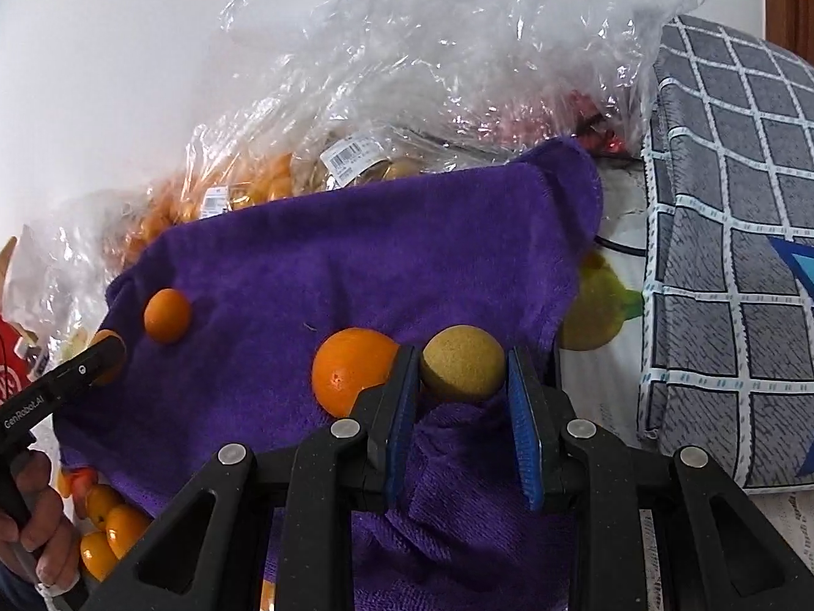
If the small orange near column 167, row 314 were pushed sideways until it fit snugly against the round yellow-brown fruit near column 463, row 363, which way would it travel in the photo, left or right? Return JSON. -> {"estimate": "right"}
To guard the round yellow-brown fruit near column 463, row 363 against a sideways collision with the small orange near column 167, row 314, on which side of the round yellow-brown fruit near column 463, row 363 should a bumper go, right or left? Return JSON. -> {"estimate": "left"}
